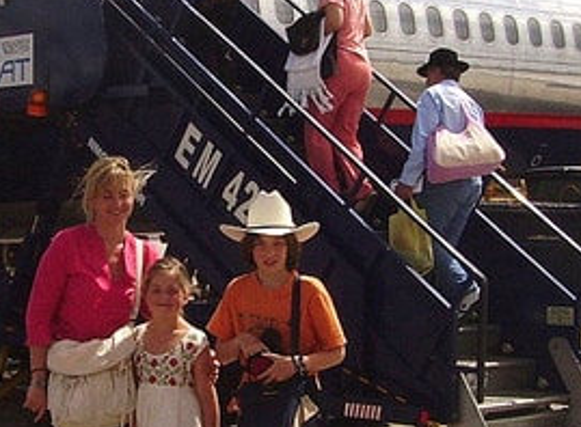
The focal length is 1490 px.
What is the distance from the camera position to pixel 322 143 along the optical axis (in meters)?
9.22

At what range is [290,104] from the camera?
8928mm

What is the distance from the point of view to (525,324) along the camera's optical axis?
9.31 m

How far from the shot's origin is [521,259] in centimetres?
958

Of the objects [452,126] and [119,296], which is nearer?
[119,296]

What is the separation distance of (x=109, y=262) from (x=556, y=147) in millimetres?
10749

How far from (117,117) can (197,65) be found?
749mm

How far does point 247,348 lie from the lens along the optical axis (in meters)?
5.38

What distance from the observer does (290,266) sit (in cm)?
557

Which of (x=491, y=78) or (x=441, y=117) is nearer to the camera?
(x=441, y=117)

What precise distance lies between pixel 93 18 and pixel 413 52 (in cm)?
557

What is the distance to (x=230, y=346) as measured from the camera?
542cm

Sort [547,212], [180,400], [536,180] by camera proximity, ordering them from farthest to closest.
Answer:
[536,180], [547,212], [180,400]

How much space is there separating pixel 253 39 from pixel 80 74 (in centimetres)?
179

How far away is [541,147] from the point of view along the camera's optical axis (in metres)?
15.5

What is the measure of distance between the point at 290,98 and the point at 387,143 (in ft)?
5.43

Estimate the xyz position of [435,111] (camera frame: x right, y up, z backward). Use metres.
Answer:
(0.86, 0.61, -8.95)

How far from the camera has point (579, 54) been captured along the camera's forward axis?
1613 centimetres

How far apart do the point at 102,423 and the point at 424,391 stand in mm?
3041

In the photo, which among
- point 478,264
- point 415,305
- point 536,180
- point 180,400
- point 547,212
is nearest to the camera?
point 180,400

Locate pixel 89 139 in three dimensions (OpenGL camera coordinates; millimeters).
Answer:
(-1301, 483, -9557)

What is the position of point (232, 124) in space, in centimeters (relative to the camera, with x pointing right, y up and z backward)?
(-35, 54, -896)

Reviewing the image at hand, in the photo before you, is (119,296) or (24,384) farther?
(24,384)
